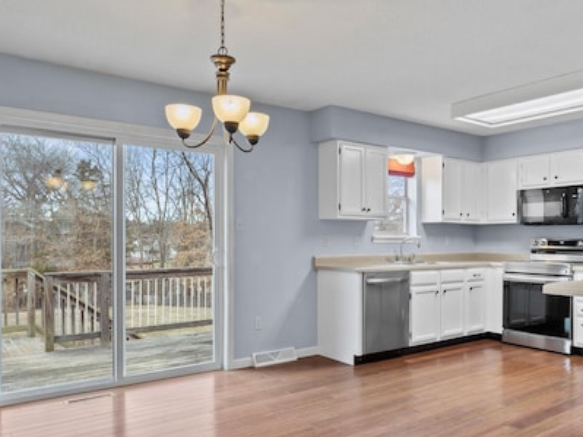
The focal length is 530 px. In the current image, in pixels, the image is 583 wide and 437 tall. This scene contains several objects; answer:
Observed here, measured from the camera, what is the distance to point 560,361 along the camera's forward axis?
485 centimetres

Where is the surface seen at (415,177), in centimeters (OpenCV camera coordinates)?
(153, -50, 645)

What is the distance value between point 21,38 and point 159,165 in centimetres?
140

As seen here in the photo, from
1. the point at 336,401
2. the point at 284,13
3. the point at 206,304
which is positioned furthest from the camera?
the point at 206,304

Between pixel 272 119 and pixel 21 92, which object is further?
pixel 272 119

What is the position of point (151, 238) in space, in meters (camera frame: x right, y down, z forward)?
(-1.17, 0.18, 4.50)

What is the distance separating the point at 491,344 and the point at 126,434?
408 centimetres

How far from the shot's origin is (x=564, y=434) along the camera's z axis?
3048 millimetres

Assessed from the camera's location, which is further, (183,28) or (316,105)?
(316,105)

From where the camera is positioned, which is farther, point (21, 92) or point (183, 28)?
point (21, 92)

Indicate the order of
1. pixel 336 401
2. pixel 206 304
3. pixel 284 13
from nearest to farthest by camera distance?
pixel 284 13
pixel 336 401
pixel 206 304

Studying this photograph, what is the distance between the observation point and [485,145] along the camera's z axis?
6.59 metres

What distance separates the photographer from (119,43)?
3578 mm

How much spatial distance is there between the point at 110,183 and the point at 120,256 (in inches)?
23.2

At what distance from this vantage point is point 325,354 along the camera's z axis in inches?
208

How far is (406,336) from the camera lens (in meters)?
5.22

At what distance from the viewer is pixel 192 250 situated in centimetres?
472

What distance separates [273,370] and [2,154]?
275cm

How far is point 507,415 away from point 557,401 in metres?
0.55

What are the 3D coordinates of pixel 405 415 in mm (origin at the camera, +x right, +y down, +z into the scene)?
(763, 1318, 3453)

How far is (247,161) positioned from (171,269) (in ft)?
3.92

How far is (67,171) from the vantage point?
13.7 feet

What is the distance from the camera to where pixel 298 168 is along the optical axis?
529 centimetres
